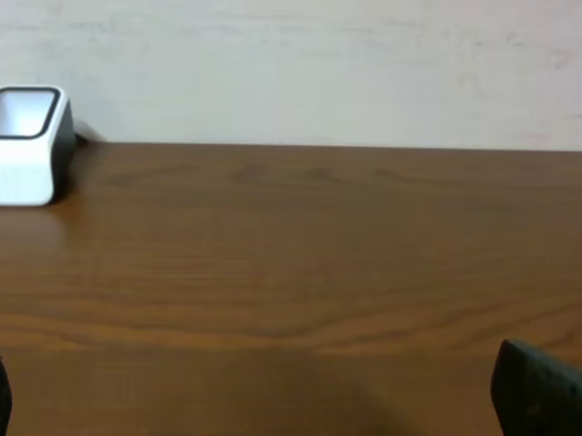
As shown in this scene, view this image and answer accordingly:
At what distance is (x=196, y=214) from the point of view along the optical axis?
0.467m

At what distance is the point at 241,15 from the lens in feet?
1.732

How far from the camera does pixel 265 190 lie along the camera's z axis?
1.693 ft

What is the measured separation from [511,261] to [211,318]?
10.52 inches

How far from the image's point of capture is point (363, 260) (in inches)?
16.61

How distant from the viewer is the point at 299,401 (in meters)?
0.291

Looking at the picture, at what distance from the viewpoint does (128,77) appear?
552mm

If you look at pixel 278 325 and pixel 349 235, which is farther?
pixel 349 235

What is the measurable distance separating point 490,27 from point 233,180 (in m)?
0.335

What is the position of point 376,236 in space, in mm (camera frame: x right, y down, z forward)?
(78, 17, 457)

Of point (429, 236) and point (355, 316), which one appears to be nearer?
point (355, 316)

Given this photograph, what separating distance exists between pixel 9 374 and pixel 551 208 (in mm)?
520

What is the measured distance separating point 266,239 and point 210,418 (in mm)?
191

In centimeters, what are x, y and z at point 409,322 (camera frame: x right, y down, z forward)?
(8.4, 7.6, 35.9)

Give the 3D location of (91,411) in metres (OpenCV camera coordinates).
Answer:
(-0.116, 0.113, 0.269)

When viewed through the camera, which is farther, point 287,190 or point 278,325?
point 287,190

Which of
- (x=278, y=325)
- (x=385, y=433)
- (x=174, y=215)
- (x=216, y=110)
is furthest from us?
(x=216, y=110)

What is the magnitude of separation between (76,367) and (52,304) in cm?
6.9

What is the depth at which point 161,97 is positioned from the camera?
56.7 centimetres

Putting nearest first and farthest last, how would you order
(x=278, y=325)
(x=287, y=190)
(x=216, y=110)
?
(x=278, y=325)
(x=287, y=190)
(x=216, y=110)

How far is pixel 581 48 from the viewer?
58.3 cm

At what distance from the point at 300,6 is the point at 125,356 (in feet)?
1.342

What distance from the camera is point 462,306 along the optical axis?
381 millimetres
